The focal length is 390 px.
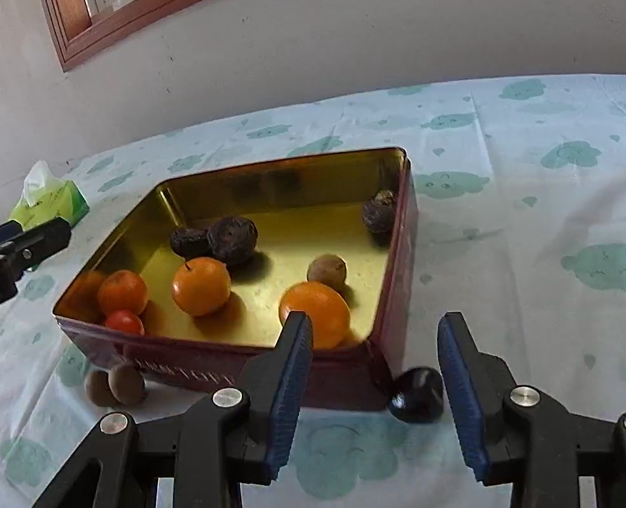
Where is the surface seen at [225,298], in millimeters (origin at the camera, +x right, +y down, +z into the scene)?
(-60, 30, 262)

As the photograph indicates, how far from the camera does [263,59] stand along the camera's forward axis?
26.16 inches

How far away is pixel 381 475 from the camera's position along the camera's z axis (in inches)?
6.00

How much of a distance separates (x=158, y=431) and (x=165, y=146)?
0.624m

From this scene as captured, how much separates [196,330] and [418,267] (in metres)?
0.156

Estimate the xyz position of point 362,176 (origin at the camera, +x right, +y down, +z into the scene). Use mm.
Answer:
(37, -60, 296)

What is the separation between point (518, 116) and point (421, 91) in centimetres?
15.9

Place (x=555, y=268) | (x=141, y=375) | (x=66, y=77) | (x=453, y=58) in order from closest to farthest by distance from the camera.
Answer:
1. (x=555, y=268)
2. (x=141, y=375)
3. (x=453, y=58)
4. (x=66, y=77)

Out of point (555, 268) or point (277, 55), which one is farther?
point (277, 55)

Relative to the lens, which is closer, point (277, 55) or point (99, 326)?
point (99, 326)

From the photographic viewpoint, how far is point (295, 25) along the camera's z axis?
0.606m

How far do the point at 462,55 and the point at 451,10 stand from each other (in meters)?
0.079

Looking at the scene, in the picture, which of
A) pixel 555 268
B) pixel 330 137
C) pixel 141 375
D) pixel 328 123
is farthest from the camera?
pixel 328 123

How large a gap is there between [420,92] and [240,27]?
382mm

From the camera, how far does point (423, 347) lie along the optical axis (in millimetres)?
198

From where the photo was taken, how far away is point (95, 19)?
791 millimetres

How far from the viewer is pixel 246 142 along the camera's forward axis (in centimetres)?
51.4

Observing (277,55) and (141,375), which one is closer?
(141,375)

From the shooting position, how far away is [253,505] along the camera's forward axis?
15.6cm

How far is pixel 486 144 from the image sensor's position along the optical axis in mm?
340

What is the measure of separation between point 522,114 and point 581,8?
1.014 feet

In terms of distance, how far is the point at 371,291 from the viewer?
0.796ft

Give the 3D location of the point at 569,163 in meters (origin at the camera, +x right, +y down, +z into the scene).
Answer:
(0.219, -0.076, 0.277)
